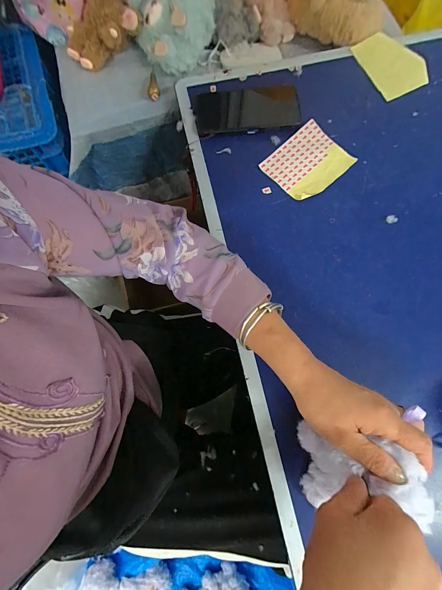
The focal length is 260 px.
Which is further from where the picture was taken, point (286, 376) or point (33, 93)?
point (33, 93)

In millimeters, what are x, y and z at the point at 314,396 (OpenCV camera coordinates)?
(92, 100, 260)

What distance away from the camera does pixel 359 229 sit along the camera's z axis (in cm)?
39.9

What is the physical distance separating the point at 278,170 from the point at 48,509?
494mm

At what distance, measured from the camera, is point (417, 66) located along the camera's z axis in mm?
461

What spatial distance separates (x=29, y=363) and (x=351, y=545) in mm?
268

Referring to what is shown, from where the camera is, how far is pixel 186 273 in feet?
1.05

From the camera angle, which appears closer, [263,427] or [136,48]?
[263,427]

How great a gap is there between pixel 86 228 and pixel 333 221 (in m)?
0.33

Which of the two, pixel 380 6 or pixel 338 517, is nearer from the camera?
pixel 338 517

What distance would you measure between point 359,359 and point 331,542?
22.6 centimetres

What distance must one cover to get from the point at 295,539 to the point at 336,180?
47.8cm

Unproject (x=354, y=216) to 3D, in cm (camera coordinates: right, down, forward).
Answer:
(19.8, -11.7, 40.3)

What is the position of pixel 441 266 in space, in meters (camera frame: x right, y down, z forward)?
(0.314, -0.040, 0.387)

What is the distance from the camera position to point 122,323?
512 mm

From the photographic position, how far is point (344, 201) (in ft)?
1.34

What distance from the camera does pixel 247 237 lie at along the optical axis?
395 millimetres

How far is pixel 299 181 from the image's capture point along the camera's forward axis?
1.362 feet

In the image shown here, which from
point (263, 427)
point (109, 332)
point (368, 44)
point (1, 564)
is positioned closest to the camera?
point (1, 564)

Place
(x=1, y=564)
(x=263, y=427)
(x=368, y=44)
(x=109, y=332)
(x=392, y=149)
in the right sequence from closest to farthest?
(x=1, y=564) → (x=263, y=427) → (x=109, y=332) → (x=392, y=149) → (x=368, y=44)

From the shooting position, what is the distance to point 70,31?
0.46 m

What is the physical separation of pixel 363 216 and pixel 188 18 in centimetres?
40.7

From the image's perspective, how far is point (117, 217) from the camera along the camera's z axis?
10.18 inches
